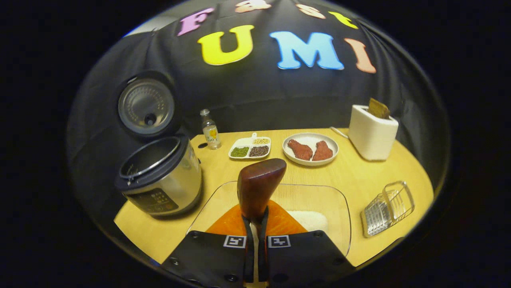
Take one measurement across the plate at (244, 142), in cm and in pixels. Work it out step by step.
Actual span ≈ 16.4 cm
Edge pixels: (232, 146), (271, 145)
Span in the image = sqrt((271 - 232)^2 + (146 - 145)^2) = 39 px
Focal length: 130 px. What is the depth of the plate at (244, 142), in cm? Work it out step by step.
Depth = focal length * actual span / span in the image = 130 * 16.4 / 39 = 54.7 cm
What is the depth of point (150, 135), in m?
0.290
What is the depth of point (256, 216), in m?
0.096
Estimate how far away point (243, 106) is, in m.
0.655
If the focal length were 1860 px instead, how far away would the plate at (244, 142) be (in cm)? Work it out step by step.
Depth = focal length * actual span / span in the image = 1860 * 16.4 / 39 = 782.2 cm
